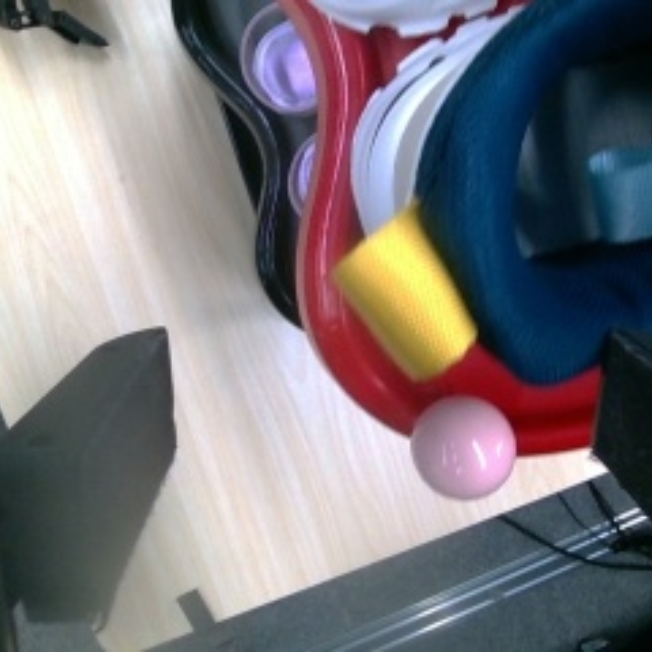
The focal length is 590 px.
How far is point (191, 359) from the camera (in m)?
0.50
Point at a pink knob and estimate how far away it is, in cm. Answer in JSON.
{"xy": [463, 452], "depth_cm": 16.9}
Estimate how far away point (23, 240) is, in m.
0.46
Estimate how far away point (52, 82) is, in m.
0.44
